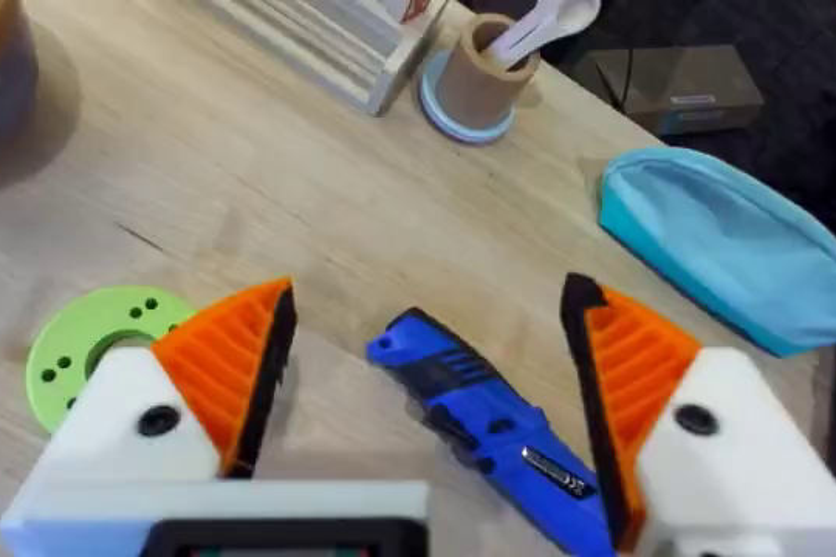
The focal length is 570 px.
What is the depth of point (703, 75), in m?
1.845
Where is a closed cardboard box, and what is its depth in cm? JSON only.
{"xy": [683, 85], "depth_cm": 179.1}
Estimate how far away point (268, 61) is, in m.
0.400
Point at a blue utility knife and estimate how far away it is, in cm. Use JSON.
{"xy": [480, 426], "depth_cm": 32.4}
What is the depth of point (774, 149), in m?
2.016
